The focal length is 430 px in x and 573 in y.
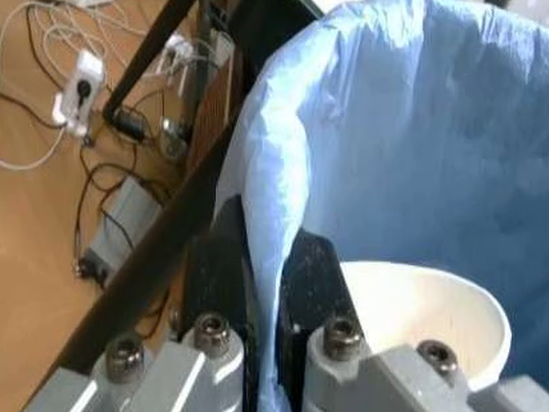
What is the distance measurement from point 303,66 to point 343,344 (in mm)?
71

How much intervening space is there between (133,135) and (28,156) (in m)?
0.38

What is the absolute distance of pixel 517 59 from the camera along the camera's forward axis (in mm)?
191

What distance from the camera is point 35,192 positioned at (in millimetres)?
1002

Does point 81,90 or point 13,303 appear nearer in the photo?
point 13,303

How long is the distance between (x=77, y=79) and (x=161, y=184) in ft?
1.17

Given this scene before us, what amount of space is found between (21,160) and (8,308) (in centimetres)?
32.4

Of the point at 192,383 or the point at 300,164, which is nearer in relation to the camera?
the point at 192,383

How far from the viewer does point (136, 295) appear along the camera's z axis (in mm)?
446

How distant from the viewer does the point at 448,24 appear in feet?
0.59

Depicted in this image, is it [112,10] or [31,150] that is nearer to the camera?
[31,150]

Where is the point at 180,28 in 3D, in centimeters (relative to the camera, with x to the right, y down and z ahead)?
(-40.5, -57.3, 183.0)

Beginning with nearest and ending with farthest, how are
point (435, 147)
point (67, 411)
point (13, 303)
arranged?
point (67, 411)
point (435, 147)
point (13, 303)

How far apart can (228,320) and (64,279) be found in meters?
0.99

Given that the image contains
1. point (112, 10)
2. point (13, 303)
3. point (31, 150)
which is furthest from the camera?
point (112, 10)

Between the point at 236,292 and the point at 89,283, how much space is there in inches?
39.45

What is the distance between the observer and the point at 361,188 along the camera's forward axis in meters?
0.20

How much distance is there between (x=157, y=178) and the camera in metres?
1.35

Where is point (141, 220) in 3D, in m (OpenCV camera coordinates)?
(-0.366, 0.031, 1.150)

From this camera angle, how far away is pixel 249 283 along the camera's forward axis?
0.345ft

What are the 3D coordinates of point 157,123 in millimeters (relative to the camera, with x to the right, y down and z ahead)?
(-409, -217, 1473)

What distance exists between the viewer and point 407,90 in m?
0.18

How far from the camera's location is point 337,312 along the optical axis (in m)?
0.10
